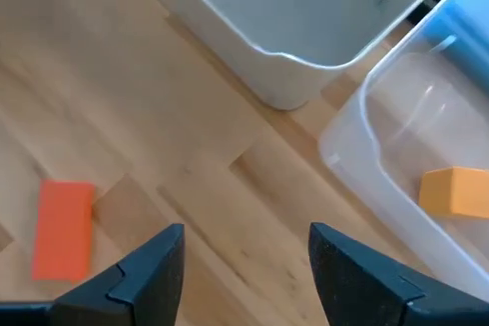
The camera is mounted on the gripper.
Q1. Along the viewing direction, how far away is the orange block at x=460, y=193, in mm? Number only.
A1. 199

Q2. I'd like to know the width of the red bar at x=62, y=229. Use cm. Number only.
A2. 3.3

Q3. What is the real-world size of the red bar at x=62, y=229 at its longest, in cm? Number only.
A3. 6.0

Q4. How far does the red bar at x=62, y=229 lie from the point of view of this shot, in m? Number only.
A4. 0.199

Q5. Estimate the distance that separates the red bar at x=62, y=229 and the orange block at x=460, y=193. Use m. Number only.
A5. 0.247

